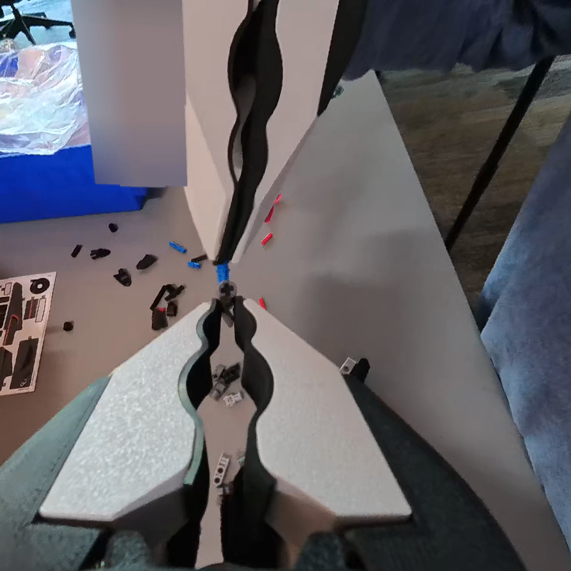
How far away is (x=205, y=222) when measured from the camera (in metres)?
0.143

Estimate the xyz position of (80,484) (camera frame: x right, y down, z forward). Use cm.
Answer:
(-3.7, 3.6, 5.8)

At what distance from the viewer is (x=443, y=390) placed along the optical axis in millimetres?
326

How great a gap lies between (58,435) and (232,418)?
0.261 metres

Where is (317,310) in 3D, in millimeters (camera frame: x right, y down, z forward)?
(28, 28, 374)

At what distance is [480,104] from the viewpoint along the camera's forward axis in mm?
2139

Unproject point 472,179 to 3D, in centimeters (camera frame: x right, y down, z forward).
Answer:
(77.7, -42.6, 185.0)

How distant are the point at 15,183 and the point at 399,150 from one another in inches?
17.53

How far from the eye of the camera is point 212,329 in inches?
4.76

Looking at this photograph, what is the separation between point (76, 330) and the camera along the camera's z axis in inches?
14.49

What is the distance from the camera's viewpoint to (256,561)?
0.245 m

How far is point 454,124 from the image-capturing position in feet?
6.805

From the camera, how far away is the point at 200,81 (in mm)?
130

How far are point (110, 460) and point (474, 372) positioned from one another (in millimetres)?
333

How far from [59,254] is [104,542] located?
46.1 centimetres

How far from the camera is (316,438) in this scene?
75mm

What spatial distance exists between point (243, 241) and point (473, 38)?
25.3 cm

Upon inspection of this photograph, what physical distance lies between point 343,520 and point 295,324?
1.003 feet
